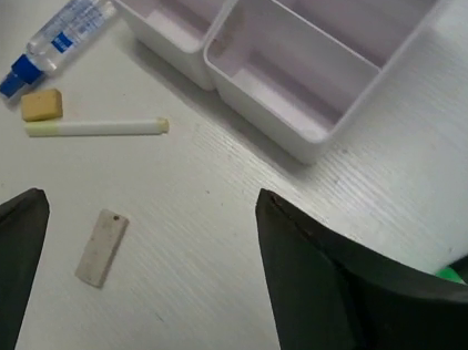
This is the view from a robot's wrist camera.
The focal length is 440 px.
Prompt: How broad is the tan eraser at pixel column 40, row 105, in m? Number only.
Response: 0.025

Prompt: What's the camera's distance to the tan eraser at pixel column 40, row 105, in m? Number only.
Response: 0.364

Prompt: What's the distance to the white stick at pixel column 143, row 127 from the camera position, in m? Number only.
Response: 0.344

